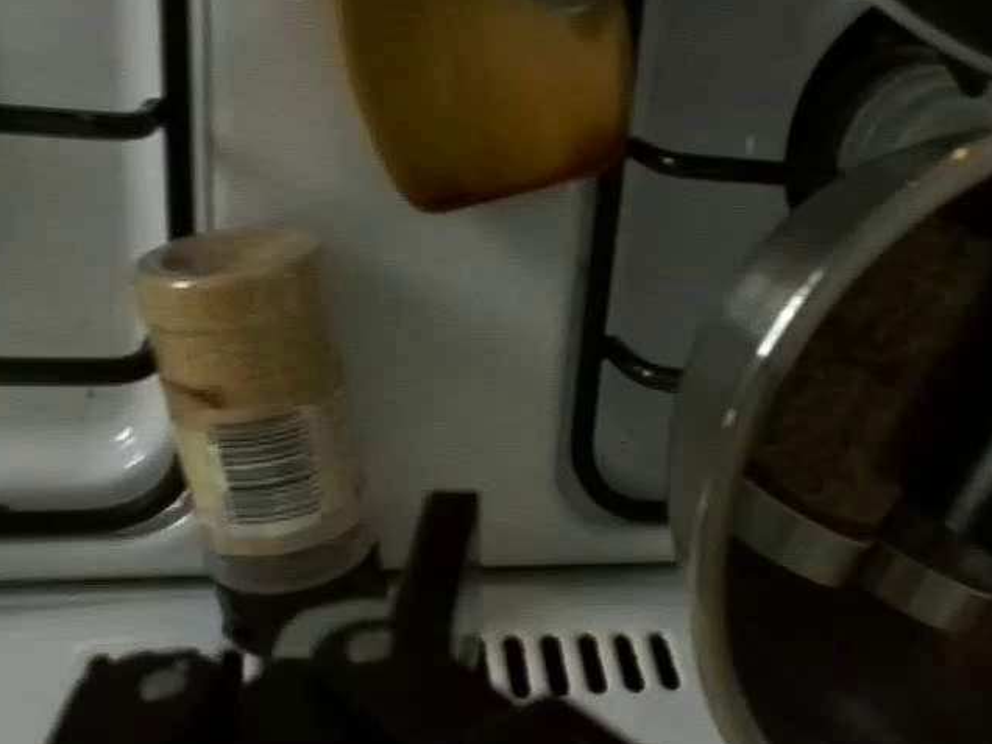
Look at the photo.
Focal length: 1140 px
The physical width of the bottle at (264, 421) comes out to 1.6 inches.
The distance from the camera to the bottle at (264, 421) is 10.5 inches.
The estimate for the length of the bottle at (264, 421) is 3.6 inches.
